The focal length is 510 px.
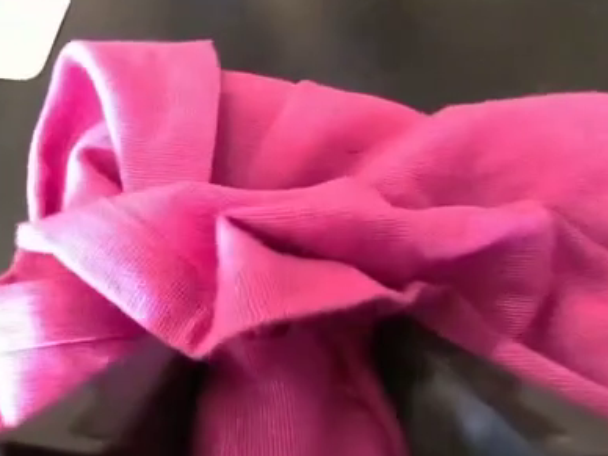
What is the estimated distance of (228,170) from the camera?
102 mm

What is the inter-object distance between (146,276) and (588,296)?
7.9 cm

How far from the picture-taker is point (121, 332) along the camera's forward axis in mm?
89

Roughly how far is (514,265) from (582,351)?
0.02m

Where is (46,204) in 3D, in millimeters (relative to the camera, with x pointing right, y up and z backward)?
(-54, 5, -101)

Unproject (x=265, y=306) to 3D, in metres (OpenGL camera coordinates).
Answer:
(-0.006, -0.012, -0.078)

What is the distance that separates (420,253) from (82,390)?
5.9cm

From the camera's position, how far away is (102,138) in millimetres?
99

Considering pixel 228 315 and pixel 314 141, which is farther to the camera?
pixel 314 141

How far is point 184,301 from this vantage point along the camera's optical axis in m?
0.08

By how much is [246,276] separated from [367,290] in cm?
2.0

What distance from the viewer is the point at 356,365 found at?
0.306 feet

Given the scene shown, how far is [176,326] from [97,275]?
0.61 inches

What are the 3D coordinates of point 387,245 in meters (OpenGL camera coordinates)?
(0.014, -0.003, -0.090)

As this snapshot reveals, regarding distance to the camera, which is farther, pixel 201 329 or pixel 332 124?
pixel 332 124

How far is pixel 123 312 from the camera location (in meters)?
0.09

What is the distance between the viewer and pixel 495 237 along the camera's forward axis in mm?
92

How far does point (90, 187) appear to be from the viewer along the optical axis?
97mm

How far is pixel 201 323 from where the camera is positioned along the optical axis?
0.272 ft

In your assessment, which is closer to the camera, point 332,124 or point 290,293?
point 290,293

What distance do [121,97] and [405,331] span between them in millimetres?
70
